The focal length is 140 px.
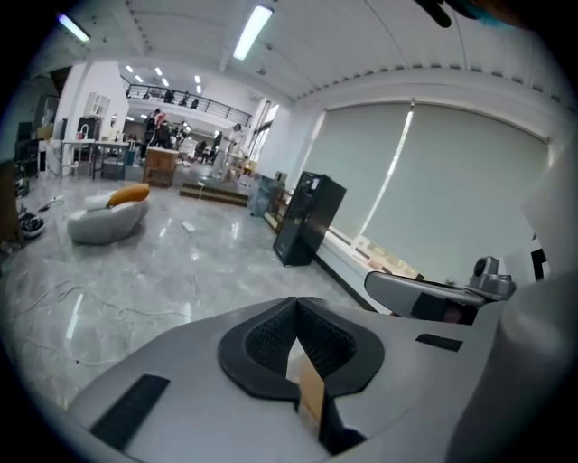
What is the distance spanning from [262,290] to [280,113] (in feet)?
15.700

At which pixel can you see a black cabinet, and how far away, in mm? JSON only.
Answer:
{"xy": [307, 217], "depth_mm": 1343}

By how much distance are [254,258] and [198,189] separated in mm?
2164

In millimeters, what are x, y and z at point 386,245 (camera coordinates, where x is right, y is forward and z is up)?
(1046, 1356, -165)

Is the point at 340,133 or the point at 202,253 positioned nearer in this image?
the point at 202,253

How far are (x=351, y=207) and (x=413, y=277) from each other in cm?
112.8

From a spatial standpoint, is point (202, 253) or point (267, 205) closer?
point (202, 253)

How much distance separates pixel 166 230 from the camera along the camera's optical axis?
3.903 ft

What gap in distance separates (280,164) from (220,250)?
2.520 metres

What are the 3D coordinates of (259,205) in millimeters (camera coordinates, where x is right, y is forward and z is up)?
(-655, 2628, 498)

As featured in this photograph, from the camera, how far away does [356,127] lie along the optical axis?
170.6cm

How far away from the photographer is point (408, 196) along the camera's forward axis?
118.1cm

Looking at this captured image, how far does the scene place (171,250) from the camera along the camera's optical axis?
993 mm

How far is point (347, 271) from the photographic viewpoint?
150.2 cm

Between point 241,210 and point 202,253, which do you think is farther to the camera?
point 241,210

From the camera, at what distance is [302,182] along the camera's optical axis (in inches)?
56.74

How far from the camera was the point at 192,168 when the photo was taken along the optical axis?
11.940ft

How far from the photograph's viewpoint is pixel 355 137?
172.9 centimetres
